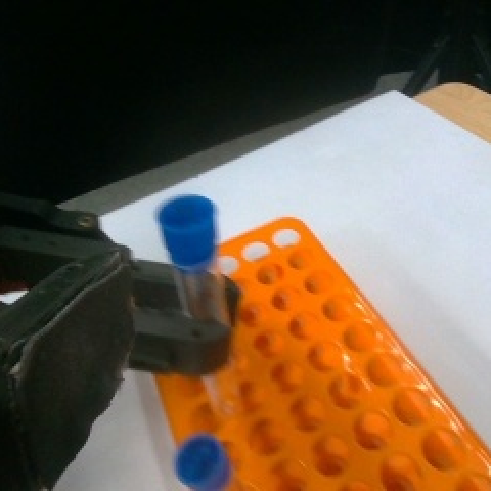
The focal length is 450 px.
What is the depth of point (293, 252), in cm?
29.1
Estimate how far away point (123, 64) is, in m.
0.96
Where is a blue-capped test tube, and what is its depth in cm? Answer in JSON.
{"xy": [201, 291], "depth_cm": 14.3}
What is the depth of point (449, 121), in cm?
45.5
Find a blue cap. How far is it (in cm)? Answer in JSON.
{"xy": [201, 455], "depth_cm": 16.3}
